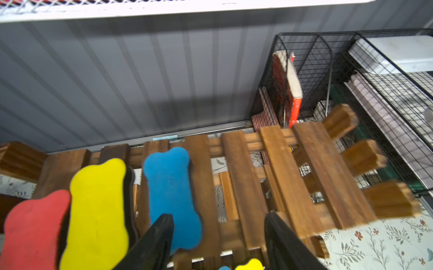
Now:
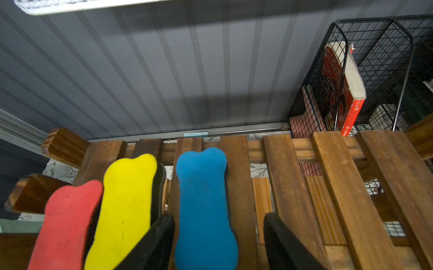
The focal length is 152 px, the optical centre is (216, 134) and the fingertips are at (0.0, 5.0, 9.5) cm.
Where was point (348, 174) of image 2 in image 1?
[285, 157]
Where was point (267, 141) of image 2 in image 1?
[224, 138]
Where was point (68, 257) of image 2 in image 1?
[39, 266]
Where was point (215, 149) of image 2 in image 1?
[179, 148]
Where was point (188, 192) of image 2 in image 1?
[157, 188]
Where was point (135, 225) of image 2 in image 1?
[110, 224]
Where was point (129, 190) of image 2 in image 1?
[98, 193]
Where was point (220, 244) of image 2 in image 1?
[185, 222]
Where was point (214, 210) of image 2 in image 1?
[180, 197]
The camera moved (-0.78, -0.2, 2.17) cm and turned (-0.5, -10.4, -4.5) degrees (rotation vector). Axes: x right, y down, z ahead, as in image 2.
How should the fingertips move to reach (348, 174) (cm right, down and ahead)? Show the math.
Same point in image 1: (285, 157)
Lens distortion: small
With the camera's turn undone = (285, 157) rotated by (0.5, 10.4, 4.5) degrees = (319, 165)
Shift in x = 319 − 348 = -29 px
Pixels from centre = 319 − 216 = 103 px
Depth = (focal length × move right − pixels from centre × move ahead) ÷ shift = (152 × (-0.78) − 103 × 2.17) ÷ (-29) = (-118.56 − 223.51) ÷ (-29) = -342.07 ÷ (-29) = 11.8 cm
Right of the camera ≈ 10.3 cm
Down from the camera ≈ 2.9 cm
From the fingertips = (right, down, depth) − fingertips = (10.3, 2.9, 11.8) − (0.0, 5.0, 9.5) = (10.3, -2.1, 2.3) cm
Would closing now pinch that exact spot? no
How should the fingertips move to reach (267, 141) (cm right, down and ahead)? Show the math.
Same point in image 1: (224, 138)
Lens distortion: small
With the camera's turn undone = (224, 138) rotated by (0.5, 10.4, 4.5) degrees = (252, 138)
Shift in x = 252 − 267 = -15 px
Pixels from centre = 252 − 216 = 36 px
Depth = (focal length × move right − pixels from centre × move ahead) ÷ shift = (152 × (-0.78) − 36 × 2.17) ÷ (-15) = (-118.56 − 78.12) ÷ (-15) = -196.68 ÷ (-15) = 13.1 cm
Right of the camera = (x − centre x) × depth ÷ focal length = (267 − 216) × 13.1 ÷ 152 = 4.4 cm
Down from the camera = (y − centre y) × depth ÷ focal length = (141 − 134) × 13.1 ÷ 152 = 0.6 cm
From the fingertips = (right, down, depth) − fingertips = (4.4, 0.6, 13.1) − (0.0, 5.0, 9.5) = (4.4, -4.4, 3.6) cm
Would closing now pinch that exact spot? no
